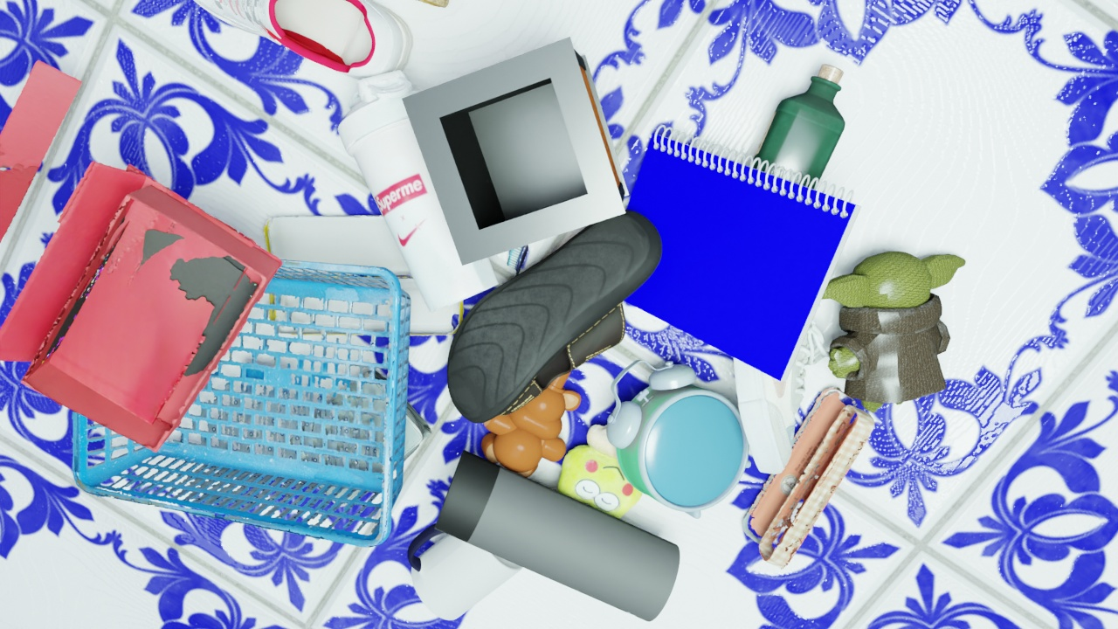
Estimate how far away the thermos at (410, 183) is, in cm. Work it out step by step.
Edge pixels: (361, 78), (460, 300)
Actual size across the line of sight ≈ 23.0 cm
Size in pixels = √((460 − 361)² + (300 − 78)²) = 243 px
Focal length ≈ 800 px
Distance from the camera = focal length × actual size ÷ size in pixels = 800 × 23.0 ÷ 243 = 75.7 cm
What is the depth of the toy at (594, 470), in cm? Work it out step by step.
Edge pixels: (570, 449), (633, 506)
Actual size across the line of sight ≈ 8.9 cm
Size in pixels = √((633 − 570)² + (506 − 449)²) = 85 px
Distance from the camera = focal length × actual size ÷ size in pixels = 800 × 8.9 ÷ 85 = 83.8 cm
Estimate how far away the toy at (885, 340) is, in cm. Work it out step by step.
Edge pixels: (897, 251), (897, 404)
Actual size across the line of sight ≈ 14.4 cm
Size in pixels = 404 − 251 = 153 px
Distance from the camera = focal length × actual size ÷ size in pixels = 800 × 14.4 ÷ 153 = 75.3 cm
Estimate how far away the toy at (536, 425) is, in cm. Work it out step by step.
Edge pixels: (485, 456), (580, 397)
Actual size across the line of sight ≈ 11.8 cm
Size in pixels = √((580 − 485)² + (456 − 397)²) = 112 px
Distance from the camera = focal length × actual size ÷ size in pixels = 800 × 11.8 ÷ 112 = 84.3 cm
